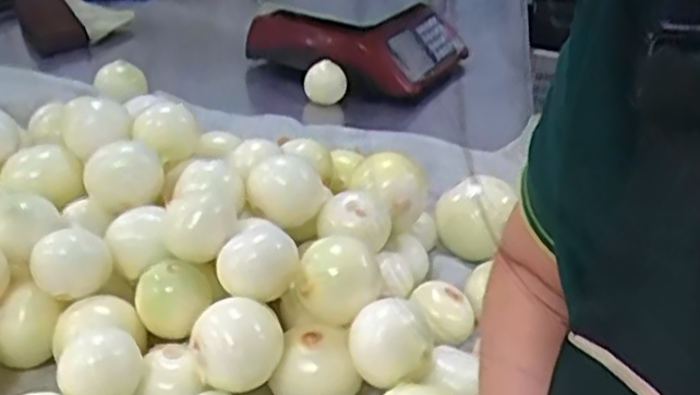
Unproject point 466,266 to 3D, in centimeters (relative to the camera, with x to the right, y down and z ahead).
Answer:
(13.8, 8.2, 89.1)

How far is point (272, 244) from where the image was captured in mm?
645

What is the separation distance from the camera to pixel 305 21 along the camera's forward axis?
65.51 inches

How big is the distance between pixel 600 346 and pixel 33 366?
572 millimetres

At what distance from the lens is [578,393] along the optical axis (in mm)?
283

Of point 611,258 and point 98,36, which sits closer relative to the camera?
point 611,258

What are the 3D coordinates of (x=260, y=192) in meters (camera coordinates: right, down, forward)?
(-0.086, -0.005, 0.718)

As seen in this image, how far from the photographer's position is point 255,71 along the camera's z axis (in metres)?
1.55

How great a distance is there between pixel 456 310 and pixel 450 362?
107mm

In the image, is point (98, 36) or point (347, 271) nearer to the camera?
point (347, 271)

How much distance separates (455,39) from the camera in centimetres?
160.7

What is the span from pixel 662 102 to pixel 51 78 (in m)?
1.12

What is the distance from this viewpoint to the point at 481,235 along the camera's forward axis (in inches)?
34.98

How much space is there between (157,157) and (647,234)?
60.8 centimetres

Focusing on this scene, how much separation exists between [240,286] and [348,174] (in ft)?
0.90

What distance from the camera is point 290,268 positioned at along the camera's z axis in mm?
659

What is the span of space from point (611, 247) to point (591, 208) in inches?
0.69

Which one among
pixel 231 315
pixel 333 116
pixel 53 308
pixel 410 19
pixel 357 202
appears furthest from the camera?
pixel 410 19

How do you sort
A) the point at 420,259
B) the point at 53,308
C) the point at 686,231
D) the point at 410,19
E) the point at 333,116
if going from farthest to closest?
the point at 410,19
the point at 333,116
the point at 420,259
the point at 53,308
the point at 686,231

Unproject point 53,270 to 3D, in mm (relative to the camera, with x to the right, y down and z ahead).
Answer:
(-259, 63, 656)

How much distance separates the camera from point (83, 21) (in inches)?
65.31

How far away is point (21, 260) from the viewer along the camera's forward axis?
27.18 inches
